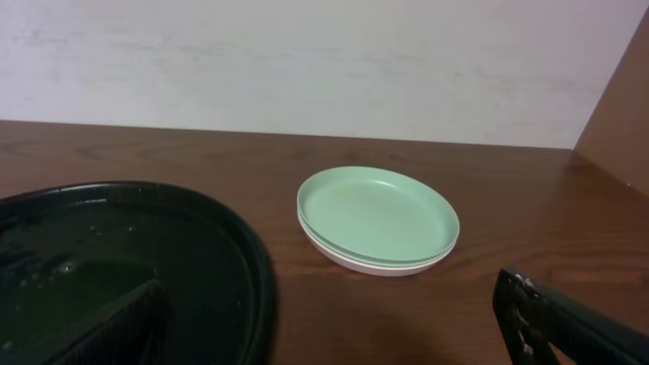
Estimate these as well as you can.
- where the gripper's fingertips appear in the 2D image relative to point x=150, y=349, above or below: above
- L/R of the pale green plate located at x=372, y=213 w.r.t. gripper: right
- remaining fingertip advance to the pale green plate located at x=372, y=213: 0.281 m
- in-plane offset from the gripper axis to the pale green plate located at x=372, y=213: right 0.061 m, down 0.133 m
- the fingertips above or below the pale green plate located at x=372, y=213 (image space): below
